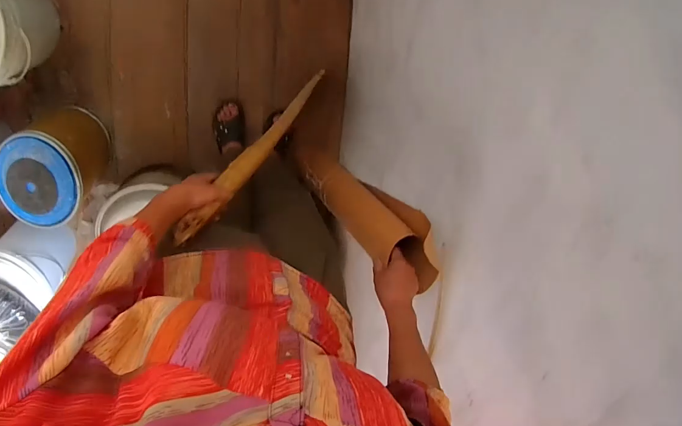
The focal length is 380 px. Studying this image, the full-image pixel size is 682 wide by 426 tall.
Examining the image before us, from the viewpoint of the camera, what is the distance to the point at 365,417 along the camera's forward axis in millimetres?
255

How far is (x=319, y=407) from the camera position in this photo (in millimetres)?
250

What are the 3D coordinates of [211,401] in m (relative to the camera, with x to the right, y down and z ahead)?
(-0.075, 0.123, 0.208)

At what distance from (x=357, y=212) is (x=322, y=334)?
0.389m

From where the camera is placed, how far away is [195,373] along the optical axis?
214 millimetres

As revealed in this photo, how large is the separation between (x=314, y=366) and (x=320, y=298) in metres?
0.275

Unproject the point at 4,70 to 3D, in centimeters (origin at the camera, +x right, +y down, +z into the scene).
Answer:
(-81.3, -34.8, 59.1)

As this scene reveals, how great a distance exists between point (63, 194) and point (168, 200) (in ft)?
1.917

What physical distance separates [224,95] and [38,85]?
661 millimetres

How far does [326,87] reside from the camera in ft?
3.830

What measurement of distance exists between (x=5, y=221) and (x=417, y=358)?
1.564 meters

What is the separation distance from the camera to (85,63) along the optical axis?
92.2 cm

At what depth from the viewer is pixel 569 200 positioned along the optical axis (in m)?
0.424

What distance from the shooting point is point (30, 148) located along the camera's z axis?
721 millimetres

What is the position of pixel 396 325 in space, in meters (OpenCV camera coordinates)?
(0.092, 0.174, 0.565)

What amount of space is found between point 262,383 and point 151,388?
0.082 meters

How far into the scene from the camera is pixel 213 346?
24.8cm

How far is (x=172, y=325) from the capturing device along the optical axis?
25.4cm
